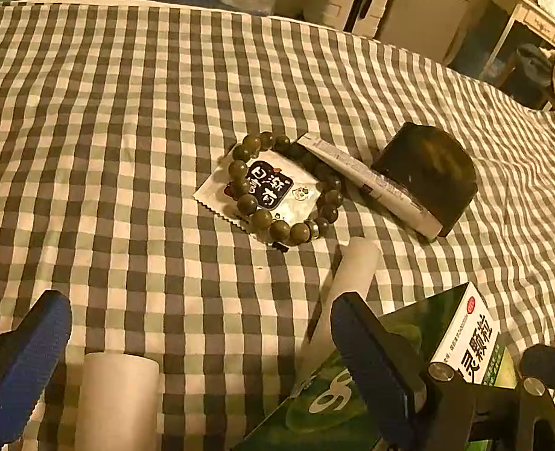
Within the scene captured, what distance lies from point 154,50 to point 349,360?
26.0 centimetres

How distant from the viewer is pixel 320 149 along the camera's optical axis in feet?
0.754

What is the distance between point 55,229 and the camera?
6.46 inches

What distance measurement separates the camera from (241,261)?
0.631ft

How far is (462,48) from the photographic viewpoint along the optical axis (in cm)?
171.5

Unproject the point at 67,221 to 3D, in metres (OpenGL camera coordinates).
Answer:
(-0.106, 0.001, -0.168)

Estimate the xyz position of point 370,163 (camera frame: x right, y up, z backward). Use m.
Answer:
(0.067, 0.042, -0.257)

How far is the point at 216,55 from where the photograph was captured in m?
0.271

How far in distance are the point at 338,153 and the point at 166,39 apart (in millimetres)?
166

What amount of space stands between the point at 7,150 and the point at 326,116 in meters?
0.221

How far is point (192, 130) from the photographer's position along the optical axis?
224 mm

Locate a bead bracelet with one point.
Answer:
(284, 187)

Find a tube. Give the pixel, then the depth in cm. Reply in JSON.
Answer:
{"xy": [371, 178], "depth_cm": 22.9}

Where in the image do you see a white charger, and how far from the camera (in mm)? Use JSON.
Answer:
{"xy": [115, 441], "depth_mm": 111}

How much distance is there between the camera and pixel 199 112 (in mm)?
236

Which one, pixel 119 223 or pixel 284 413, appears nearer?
pixel 284 413

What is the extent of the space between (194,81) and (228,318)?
0.563 feet

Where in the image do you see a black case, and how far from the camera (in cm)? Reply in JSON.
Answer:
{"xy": [426, 169], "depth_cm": 22.7}

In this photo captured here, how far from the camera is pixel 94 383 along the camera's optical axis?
0.396 ft

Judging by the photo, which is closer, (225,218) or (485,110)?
(225,218)

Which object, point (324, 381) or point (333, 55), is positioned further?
point (333, 55)

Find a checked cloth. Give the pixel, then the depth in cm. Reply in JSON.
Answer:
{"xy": [124, 121], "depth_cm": 21.2}
